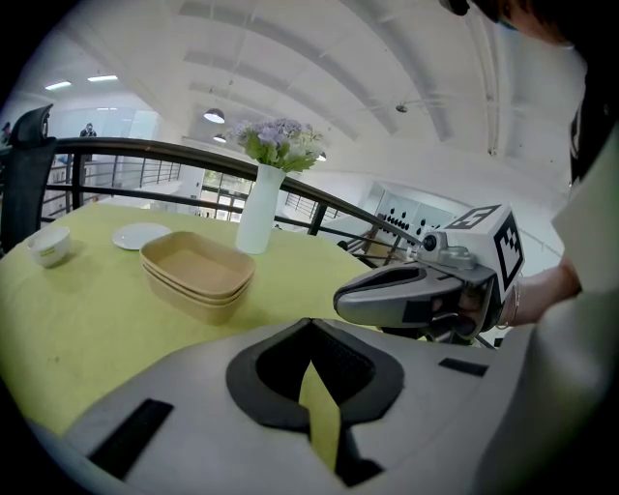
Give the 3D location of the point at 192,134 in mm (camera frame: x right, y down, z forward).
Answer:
(-3679, -3517, 3154)

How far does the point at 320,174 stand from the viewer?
17.380 feet

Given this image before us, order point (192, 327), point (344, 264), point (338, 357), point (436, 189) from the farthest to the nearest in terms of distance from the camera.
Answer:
1. point (436, 189)
2. point (344, 264)
3. point (192, 327)
4. point (338, 357)

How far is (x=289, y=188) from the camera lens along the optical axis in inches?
29.12

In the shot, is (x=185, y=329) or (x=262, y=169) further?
(x=262, y=169)

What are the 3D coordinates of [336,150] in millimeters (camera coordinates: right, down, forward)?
(947, -3537, 4744)

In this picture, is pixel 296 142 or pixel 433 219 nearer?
pixel 296 142

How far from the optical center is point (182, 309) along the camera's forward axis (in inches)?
6.08

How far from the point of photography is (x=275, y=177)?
339 mm

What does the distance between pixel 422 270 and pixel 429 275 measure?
0.047 feet

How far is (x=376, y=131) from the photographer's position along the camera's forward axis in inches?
133.77

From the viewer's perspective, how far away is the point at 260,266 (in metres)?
0.35

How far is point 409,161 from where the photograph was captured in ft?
11.01

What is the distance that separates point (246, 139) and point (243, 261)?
0.26m

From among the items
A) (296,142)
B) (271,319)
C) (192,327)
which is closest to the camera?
(192,327)

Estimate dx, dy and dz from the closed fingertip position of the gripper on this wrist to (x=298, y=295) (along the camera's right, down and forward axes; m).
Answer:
(-0.033, 0.051, 0.191)

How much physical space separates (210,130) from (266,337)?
566.6 cm

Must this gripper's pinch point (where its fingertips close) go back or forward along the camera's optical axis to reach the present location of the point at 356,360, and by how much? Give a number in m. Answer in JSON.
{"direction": "back", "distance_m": 0.052}

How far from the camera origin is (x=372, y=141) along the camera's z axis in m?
3.97

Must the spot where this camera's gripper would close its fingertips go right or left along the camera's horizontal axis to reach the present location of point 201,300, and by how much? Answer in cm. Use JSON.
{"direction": "left", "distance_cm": 13.4}

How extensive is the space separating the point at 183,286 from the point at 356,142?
5809mm

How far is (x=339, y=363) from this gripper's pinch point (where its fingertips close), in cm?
4.4

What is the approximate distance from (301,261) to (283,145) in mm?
326

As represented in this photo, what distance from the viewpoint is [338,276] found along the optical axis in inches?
17.87

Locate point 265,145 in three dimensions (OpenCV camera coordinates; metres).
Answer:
(-0.096, -0.218, 0.270)

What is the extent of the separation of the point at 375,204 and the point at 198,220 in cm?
576.9

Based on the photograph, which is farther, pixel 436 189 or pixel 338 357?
pixel 436 189
